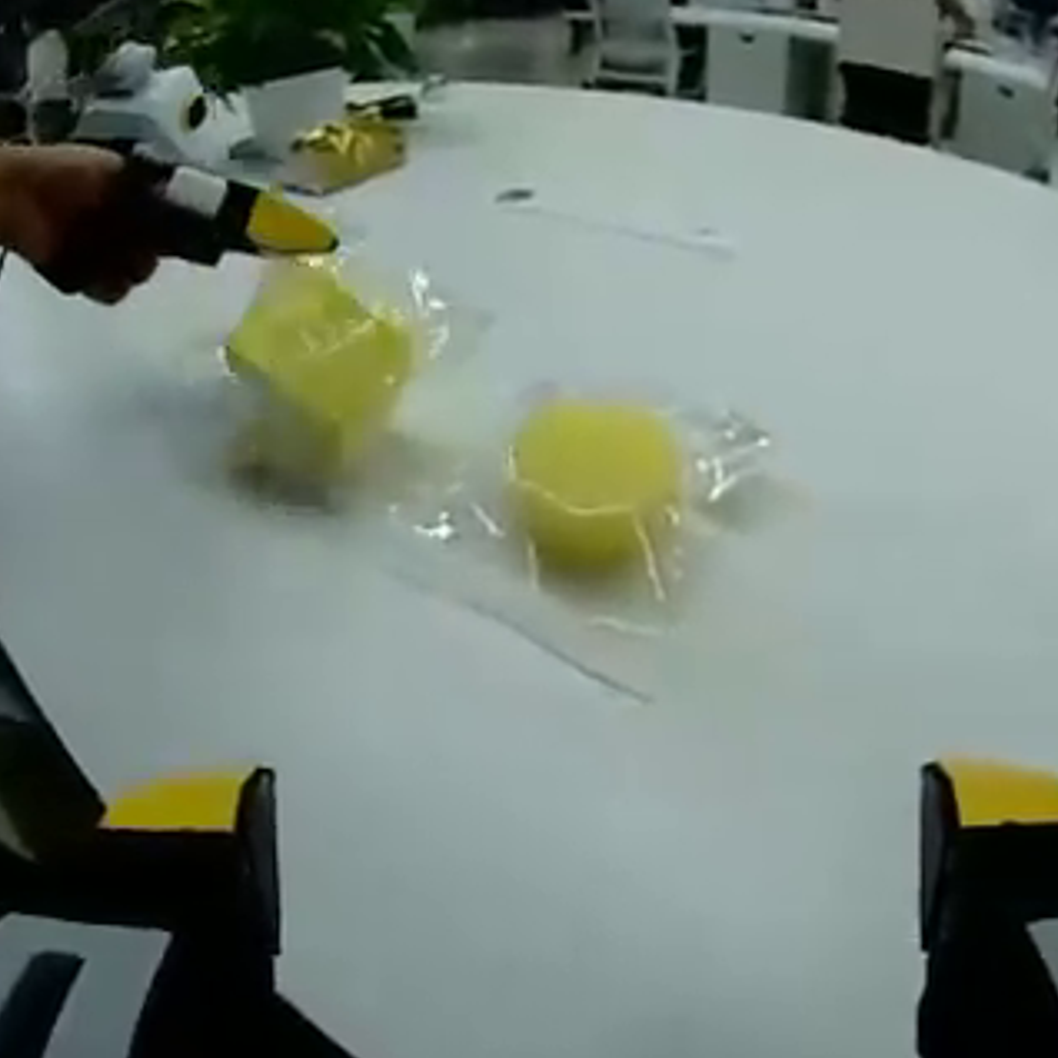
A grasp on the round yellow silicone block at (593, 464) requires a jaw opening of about 7.4 centimetres.
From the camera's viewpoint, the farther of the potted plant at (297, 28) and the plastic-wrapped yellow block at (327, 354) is the potted plant.
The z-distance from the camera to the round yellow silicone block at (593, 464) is 30.4 centimetres.
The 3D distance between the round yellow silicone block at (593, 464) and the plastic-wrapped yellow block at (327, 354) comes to 14.9 centimetres.
